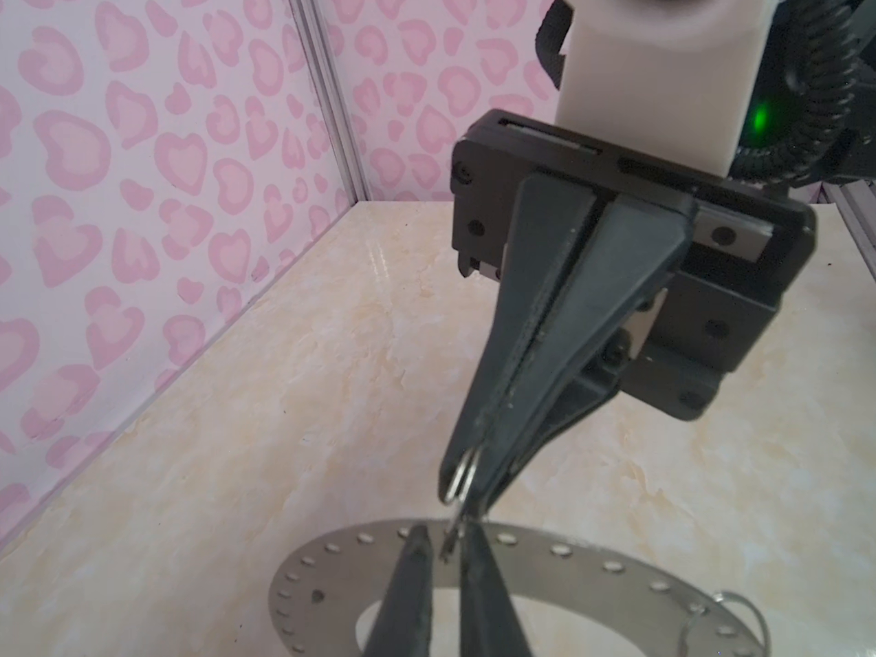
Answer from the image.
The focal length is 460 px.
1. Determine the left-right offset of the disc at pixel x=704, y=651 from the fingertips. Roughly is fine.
0.06 meters right to line up with the disc at pixel x=704, y=651.
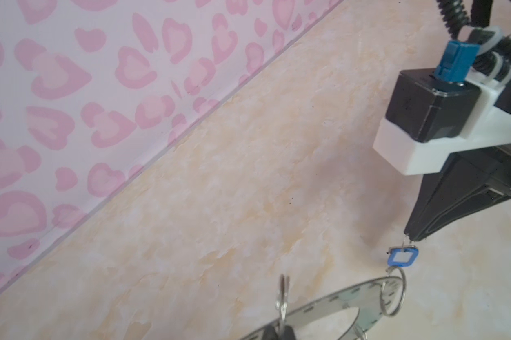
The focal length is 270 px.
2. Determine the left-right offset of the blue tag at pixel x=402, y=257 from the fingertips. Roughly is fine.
0.12 meters right to line up with the blue tag at pixel x=402, y=257.
